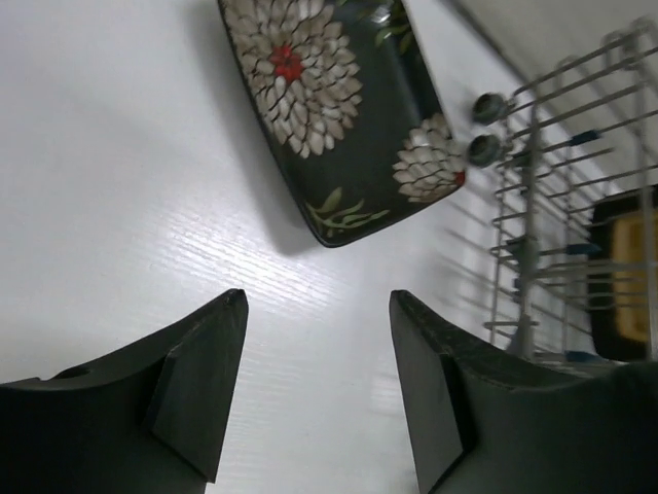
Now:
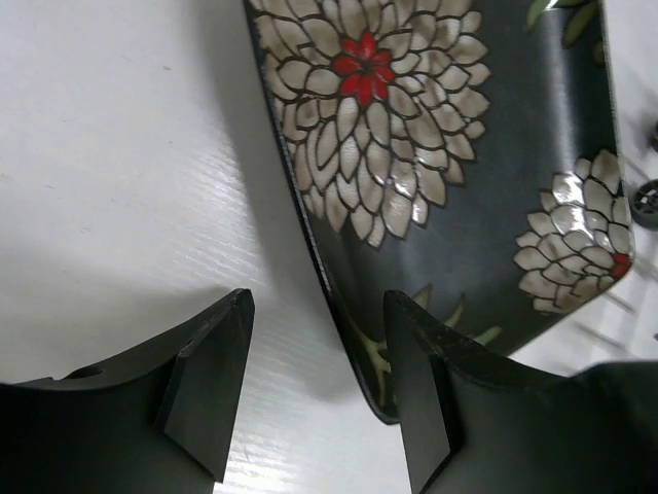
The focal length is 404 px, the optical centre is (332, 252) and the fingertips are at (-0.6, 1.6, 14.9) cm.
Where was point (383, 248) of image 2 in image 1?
[310, 160]
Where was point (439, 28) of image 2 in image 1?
[325, 44]
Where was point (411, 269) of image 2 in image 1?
[329, 175]
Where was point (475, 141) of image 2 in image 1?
[357, 106]
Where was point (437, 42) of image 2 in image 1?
[325, 51]
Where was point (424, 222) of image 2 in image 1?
[332, 149]
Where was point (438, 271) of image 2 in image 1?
[346, 178]
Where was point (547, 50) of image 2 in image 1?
[391, 59]
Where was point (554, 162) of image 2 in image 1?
[408, 121]
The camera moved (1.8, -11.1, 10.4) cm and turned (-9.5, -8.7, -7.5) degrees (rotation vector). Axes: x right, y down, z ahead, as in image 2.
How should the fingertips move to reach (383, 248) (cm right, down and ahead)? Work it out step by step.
Match in image 1: (310, 160)
Lens distortion: small
Without the rotation = (310, 160) rotated by (9.5, 8.7, 7.5) degrees = (389, 87)
Disparity in y = 87 - 248 = -161 px
Pixels from centre = 87 - 252 = -165 px
Depth = (focal length · move down - pixels from centre · move ahead) / disparity = (404 · (-11.1) - (-165) · 10.4) / (-161) = (-4484.4 - (-1716)) / (-161) = -2768.4 / (-161) = 17.2 cm
Right of the camera = (x - centre x) · depth / focal length = (383 - 332) · 17.2 / 404 = 2.2 cm
Down from the camera = (y - centre y) · depth / focal length = (248 - 252) · 17.2 / 404 = -0.2 cm
Offset = (right, down, depth) - fingertips = (2.2, -0.2, 17.2) - (-0.6, 1.6, 14.9) = (2.8, -1.8, 2.3) cm
Between the fingers? no
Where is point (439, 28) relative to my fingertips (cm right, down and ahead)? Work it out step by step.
Match in image 1: (325, 44)
Lens distortion: small
Without the rotation = (325, 44) rotated by (9.5, 8.7, 7.5) degrees = (425, -48)
Disparity in y = -48 - 28 = -76 px
Pixels from centre = -48 - 252 = -300 px
Depth = (focal length · move down - pixels from centre · move ahead) / disparity = (404 · (-11.1) - (-300) · 10.4) / (-76) = (-4484.4 - (-3120)) / (-76) = -1364.4 / (-76) = 18.0 cm
Right of the camera ≈ 4.8 cm
Down from the camera ≈ -10.2 cm
Offset = (right, down, depth) - fingertips = (4.8, -10.2, 18.0) - (-0.6, 1.6, 14.9) = (5.4, -11.8, 3.1) cm
Between the fingers? no
